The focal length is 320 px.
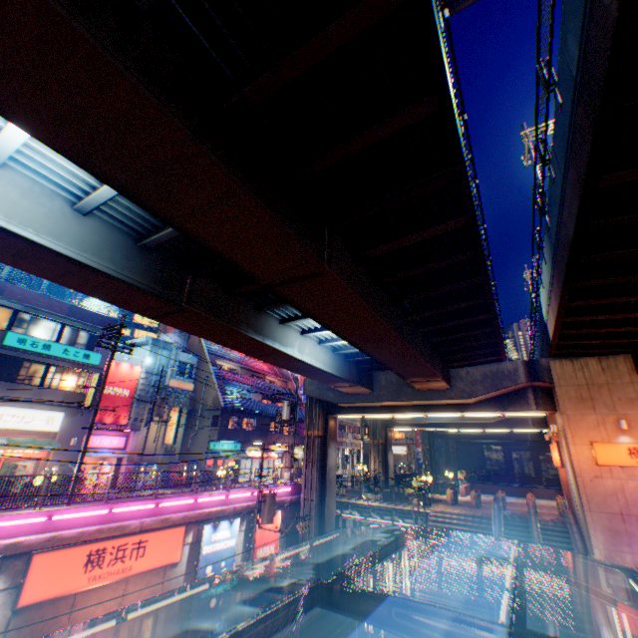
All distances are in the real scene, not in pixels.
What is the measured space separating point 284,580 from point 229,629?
16.4 m

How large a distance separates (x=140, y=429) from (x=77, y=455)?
5.49 metres

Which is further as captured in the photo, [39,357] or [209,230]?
[39,357]

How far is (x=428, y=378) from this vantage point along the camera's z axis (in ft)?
62.0

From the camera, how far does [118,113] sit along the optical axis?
4.43m

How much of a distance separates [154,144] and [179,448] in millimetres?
32285

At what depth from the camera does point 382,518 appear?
2620 centimetres

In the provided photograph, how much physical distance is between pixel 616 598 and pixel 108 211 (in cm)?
1798

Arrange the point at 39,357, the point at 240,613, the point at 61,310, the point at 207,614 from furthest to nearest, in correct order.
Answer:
the point at 61,310 → the point at 39,357 → the point at 240,613 → the point at 207,614

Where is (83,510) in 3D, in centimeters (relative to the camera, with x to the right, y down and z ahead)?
(-996, 811, 1348)

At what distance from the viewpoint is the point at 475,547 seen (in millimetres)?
11266

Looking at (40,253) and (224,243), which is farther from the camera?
(40,253)

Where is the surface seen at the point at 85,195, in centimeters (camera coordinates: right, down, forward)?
(-595, -314, 812)

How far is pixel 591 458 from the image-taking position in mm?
16047

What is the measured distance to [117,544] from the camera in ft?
45.7

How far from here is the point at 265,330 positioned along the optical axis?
14109 mm

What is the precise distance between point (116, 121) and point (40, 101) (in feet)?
3.02

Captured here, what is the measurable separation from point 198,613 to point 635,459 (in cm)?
2267

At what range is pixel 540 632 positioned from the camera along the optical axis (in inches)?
199

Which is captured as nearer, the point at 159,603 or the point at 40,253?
the point at 159,603

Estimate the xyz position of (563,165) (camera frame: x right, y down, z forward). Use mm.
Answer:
(6257, -3912, 8156)

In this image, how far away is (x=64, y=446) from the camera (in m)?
21.8

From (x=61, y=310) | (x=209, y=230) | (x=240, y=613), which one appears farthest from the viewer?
(x=61, y=310)
